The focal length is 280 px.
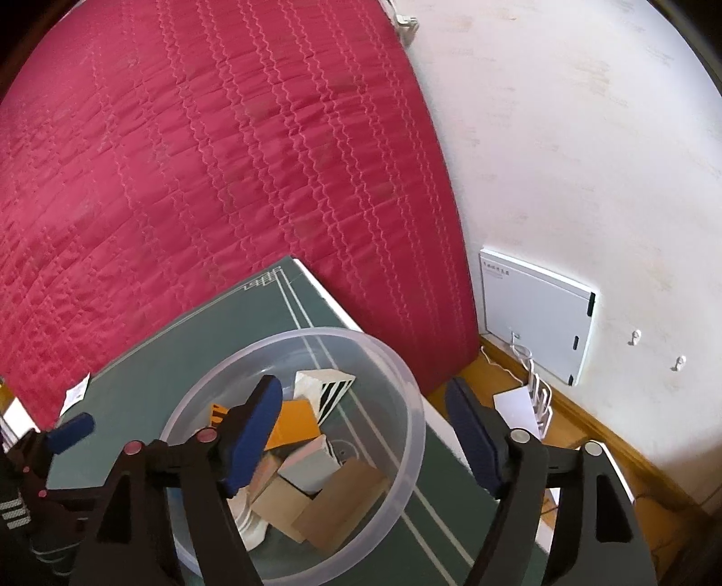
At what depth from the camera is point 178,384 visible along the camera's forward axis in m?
0.31

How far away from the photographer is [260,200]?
0.56m

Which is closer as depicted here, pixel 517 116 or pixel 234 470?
pixel 234 470

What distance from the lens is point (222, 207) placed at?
1.734 ft

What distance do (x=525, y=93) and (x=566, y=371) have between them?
726 mm

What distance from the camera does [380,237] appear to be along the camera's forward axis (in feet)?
2.29

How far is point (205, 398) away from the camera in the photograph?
0.23m

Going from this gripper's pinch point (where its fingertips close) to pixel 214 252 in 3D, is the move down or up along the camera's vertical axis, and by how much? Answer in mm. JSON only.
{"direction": "up", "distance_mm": 155}

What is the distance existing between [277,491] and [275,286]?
38.1cm

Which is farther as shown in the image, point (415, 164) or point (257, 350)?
point (415, 164)

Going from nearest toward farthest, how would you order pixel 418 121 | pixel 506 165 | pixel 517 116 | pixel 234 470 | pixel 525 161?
pixel 234 470, pixel 517 116, pixel 525 161, pixel 506 165, pixel 418 121

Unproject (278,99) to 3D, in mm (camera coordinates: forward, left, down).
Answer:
(480, 188, -464)

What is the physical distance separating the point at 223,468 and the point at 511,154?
712 mm

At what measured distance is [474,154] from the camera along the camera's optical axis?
61.3 centimetres

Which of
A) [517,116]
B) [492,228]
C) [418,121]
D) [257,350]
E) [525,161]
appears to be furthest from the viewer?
[492,228]

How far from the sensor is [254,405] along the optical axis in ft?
0.29

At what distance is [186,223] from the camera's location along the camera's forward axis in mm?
505

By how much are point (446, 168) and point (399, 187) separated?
0.18m

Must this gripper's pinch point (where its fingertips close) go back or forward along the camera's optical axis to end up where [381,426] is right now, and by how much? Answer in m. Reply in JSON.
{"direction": "forward", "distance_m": 0.054}

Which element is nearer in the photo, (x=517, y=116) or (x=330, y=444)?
(x=330, y=444)

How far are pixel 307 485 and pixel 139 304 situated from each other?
0.62 m

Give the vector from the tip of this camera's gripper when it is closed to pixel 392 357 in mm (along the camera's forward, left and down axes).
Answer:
(62, -20, 0)

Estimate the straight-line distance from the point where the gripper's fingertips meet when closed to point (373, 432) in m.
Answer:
0.07

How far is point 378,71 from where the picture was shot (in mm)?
530

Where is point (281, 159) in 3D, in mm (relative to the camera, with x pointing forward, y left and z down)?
(542, 178, -325)

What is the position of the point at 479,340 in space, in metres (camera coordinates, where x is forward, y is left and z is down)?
(1.028, -0.467, 0.140)

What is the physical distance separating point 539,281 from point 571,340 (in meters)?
0.18
